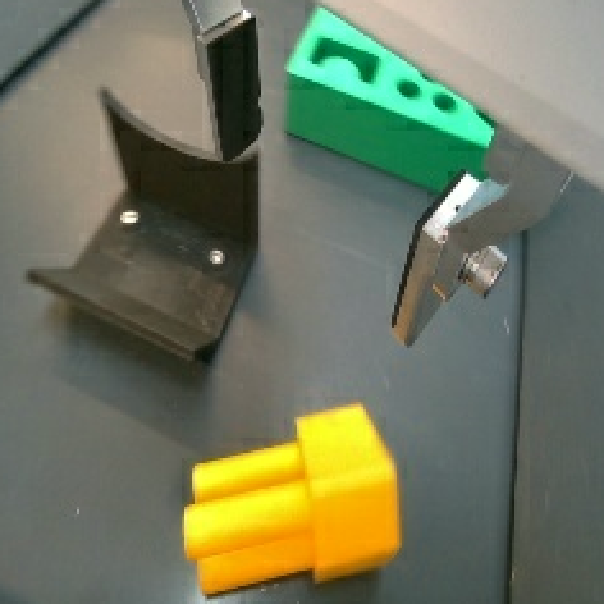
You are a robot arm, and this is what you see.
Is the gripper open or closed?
Open
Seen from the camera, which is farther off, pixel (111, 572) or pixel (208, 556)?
pixel (111, 572)
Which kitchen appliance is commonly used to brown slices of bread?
A toaster
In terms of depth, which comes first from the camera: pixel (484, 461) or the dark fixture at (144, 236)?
pixel (484, 461)
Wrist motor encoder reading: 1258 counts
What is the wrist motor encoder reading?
1258 counts
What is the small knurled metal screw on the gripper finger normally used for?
Fastening parts together
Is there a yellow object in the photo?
Yes
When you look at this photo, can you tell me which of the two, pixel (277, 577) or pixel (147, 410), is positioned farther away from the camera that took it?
pixel (147, 410)
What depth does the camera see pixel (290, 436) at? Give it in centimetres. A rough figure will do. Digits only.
26
